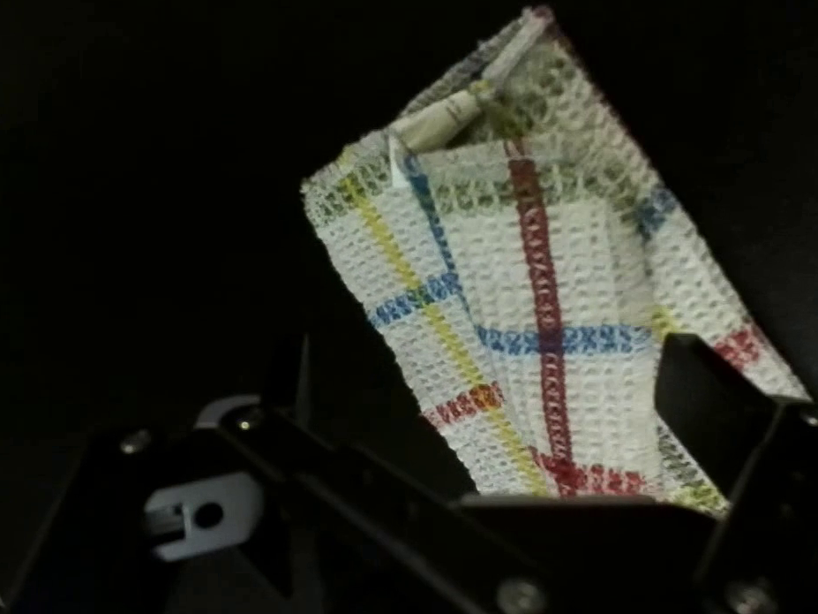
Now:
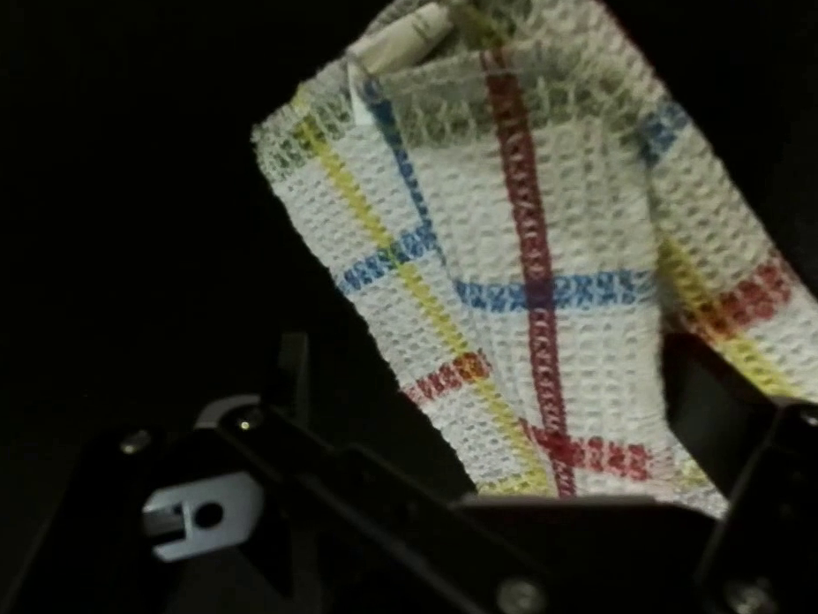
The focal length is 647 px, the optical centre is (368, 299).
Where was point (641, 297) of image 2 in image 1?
[637, 347]
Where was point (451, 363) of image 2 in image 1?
[467, 393]
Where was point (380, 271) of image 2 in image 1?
[408, 309]
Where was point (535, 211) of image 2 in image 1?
[547, 272]
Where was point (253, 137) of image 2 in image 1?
[302, 189]
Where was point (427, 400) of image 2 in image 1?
[445, 424]
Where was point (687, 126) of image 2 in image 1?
[676, 210]
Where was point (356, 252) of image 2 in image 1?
[388, 291]
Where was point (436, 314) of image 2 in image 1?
[456, 350]
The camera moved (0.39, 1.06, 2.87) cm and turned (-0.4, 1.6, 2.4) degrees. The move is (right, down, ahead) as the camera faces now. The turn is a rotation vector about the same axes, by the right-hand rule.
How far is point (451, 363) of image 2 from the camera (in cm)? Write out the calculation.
In image 1: (467, 393)
Lens distortion: small
With the camera's turn undone = (467, 393) rotated by (0.4, -1.6, -2.4) degrees = (452, 384)
Shift in y = 384 - 363 = 21 px
Pixels from centre = 384 - 299 = 85 px
Depth = (focal length · move down - pixels from centre · move ahead) / shift = (647 · 1.06 - 85 · 2.87) / 21 = (685.82 - 243.95) / 21 = 441.87 / 21 = 21.0 cm
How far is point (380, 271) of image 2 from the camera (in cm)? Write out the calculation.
In image 1: (408, 309)
Lens distortion: small
With the camera's turn undone = (408, 309) rotated by (0.4, -1.6, -2.4) degrees = (390, 303)
Shift in y = 303 - 271 = 32 px
Pixels from centre = 303 - 299 = 4 px
Depth = (focal length · move down - pixels from centre · move ahead) / shift = (647 · 1.06 - 4 · 2.87) / 32 = (685.82 - 11.48) / 32 = 674.34 / 32 = 21.1 cm
